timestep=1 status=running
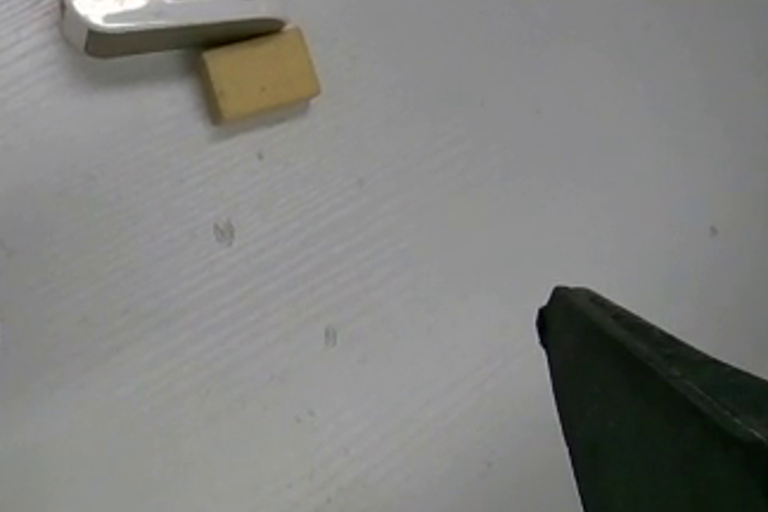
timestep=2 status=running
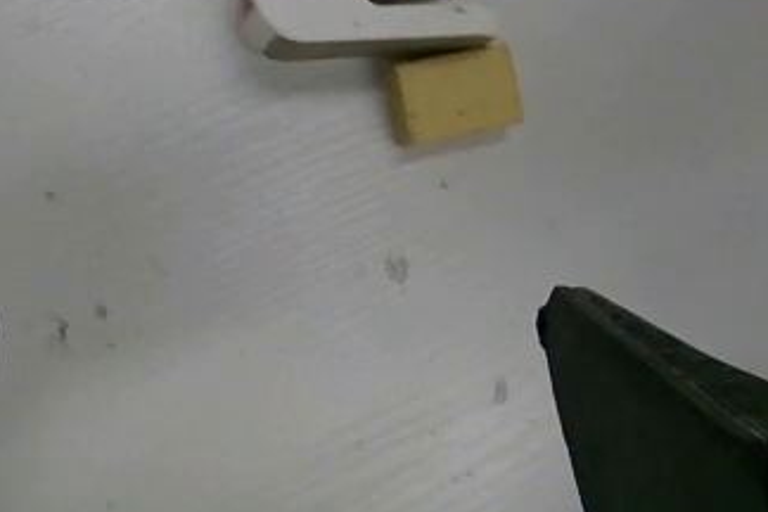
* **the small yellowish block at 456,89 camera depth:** 0.242 m.
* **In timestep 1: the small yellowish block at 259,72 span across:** 0.023 m.
